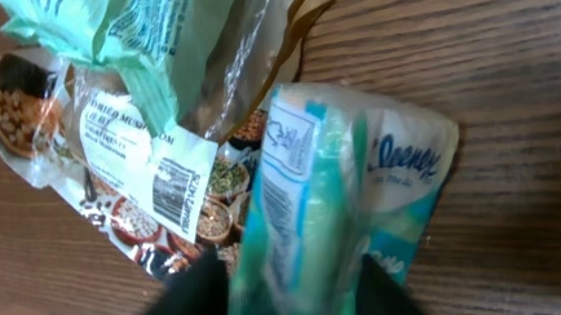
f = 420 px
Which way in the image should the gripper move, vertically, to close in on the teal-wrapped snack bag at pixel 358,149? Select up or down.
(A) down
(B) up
B
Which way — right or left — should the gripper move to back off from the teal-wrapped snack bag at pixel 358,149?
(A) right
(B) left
B
